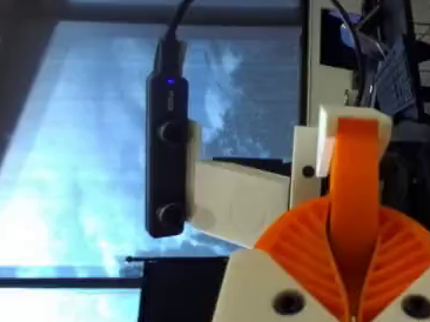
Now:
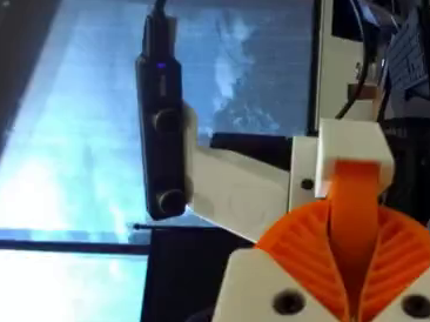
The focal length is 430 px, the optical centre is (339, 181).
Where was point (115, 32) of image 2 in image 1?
[106, 66]
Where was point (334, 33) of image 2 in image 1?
[322, 61]
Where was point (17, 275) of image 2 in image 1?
[4, 314]
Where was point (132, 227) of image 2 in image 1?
[123, 260]
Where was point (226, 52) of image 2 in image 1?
[215, 83]
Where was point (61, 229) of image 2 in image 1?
[49, 265]
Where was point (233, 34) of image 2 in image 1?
[222, 65]
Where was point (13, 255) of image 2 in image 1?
[0, 293]
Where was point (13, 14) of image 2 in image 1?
[3, 52]
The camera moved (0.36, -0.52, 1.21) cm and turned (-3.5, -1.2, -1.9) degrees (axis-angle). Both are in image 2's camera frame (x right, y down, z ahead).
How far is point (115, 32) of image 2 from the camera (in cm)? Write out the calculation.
Same point in image 1: (106, 66)
Lens distortion: small
Corrected for the turn = (106, 66) rotated by (3.5, 1.2, 1.9) degrees = (118, 31)
Disparity in x = 118 - 115 = 3 px, too small to triangulate
Estimated depth ~ 230.0 cm
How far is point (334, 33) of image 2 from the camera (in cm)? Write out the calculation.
Same point in image 1: (322, 61)
Lens distortion: small
Corrected for the turn = (322, 61) rotated by (3.5, 1.2, 1.9) degrees = (335, 32)
Disparity in x = 335 - 334 = 1 px, too small to triangulate
Estimated depth ~ 182.6 cm
